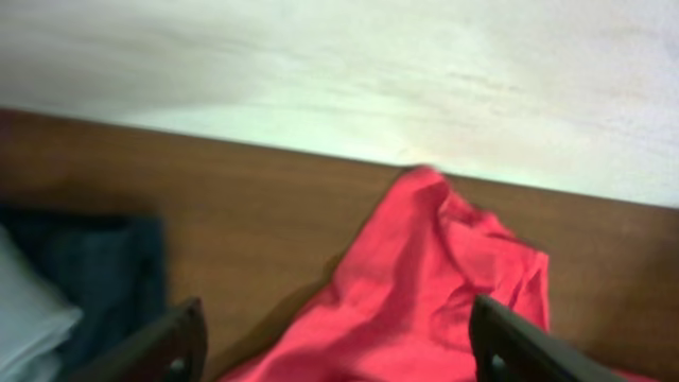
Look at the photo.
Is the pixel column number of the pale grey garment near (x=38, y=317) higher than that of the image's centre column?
no
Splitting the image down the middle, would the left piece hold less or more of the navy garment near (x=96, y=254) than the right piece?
more
